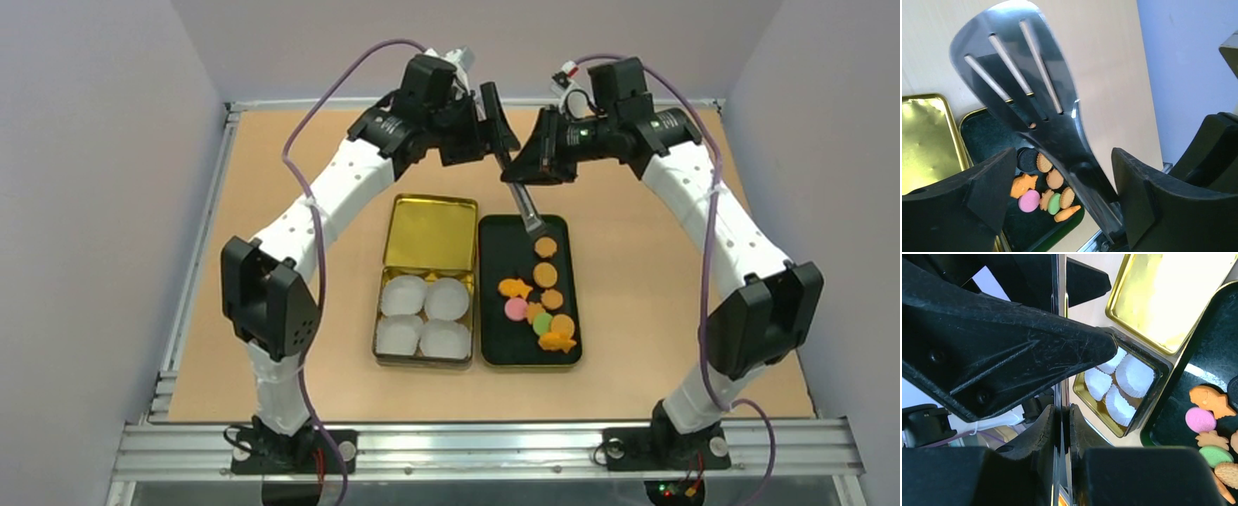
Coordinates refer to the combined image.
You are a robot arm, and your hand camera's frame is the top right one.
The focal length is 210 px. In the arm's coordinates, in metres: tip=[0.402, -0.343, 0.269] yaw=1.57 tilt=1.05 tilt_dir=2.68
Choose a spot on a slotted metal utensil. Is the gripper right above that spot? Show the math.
Slotted metal utensil: pixel (1033, 100)
Where the gripper would land: (1063, 151)
Offset right in the image ≈ -0.037 m
Offset up in the image ≈ 0.031 m
Image right, in the arm's axes = (cos(yaw), sin(yaw)) = (cos(1.57), sin(1.57)) = (0.001, 1.000)
Image up, in the arm's axes = (-sin(yaw), cos(yaw)) = (-1.000, 0.001)
Move = offset right × image right + offset up × image up = -0.037 × (0.001, 1.000) + 0.031 × (-1.000, 0.001) = (-0.031, -0.037) m
Target = tip + move = (0.402, -0.343) + (-0.031, -0.037) = (0.371, -0.380) m
Length of the move = √((-0.031)² + (-0.037)²) = 0.048 m
Lined up (within 0.02 m)? 0.048 ≥ 0.02, so no
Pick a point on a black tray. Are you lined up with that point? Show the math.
Black tray: pixel (981, 132)
Where the gripper would land: (1063, 151)
Offset right in the image ≈ 0.006 m (measured parallel to the ground, though from here the point appears left of the landing spot)
Offset up in the image ≈ 0.011 m
Image right, in the arm's axes = (cos(yaw), sin(yaw)) = (cos(1.57), sin(1.57)) = (0.001, 1.000)
Image up, in the arm's axes = (-sin(yaw), cos(yaw)) = (-1.000, 0.001)
Move = offset right × image right + offset up × image up = 0.006 × (0.001, 1.000) + 0.011 × (-1.000, 0.001) = (-0.011, 0.006) m
Target = tip + move = (0.402, -0.343) + (-0.011, 0.006) = (0.391, -0.337) m
Length of the move = √((-0.011)² + 0.006²) = 0.013 m
Lined up (within 0.02 m)? 0.013 < 0.02, so yes
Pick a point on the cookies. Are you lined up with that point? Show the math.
Cookies: pixel (1045, 199)
Where the gripper would land: (1063, 151)
Offset right in the image ≈ 0.125 m (measured parallel to the ground, though from here the point appears left of the landing spot)
Offset up in the image ≈ -0.126 m
Image right, in the arm's axes = (cos(yaw), sin(yaw)) = (cos(1.57), sin(1.57)) = (0.001, 1.000)
Image up, in the arm's axes = (-sin(yaw), cos(yaw)) = (-1.000, 0.001)
Move = offset right × image right + offset up × image up = 0.125 × (0.001, 1.000) + (-0.126) × (-1.000, 0.001) = (0.126, 0.125) m
Target = tip + move = (0.402, -0.343) + (0.126, 0.125) = (0.528, -0.218) m
Length of the move = √(0.126² + 0.125²) = 0.177 m
Lined up (within 0.02 m)? 0.177 ≥ 0.02, so no
